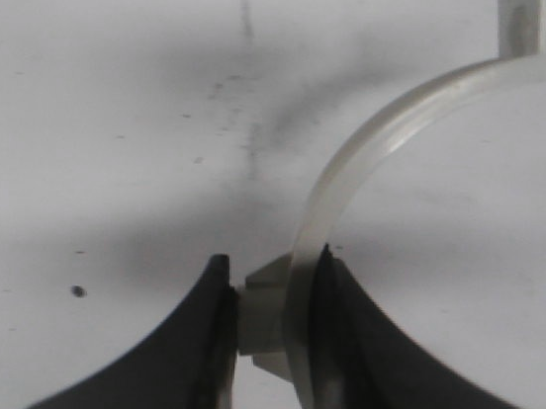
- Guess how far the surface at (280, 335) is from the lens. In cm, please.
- 12.4 cm.
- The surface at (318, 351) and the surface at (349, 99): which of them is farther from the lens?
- The surface at (349, 99).
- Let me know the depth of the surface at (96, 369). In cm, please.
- 19.5 cm.
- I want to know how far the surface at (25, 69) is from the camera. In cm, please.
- 17.3 cm.
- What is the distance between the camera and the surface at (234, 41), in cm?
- 17.8 cm.
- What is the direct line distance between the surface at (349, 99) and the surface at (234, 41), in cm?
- 4.9 cm.
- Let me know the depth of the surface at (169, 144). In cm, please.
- 18.2 cm.
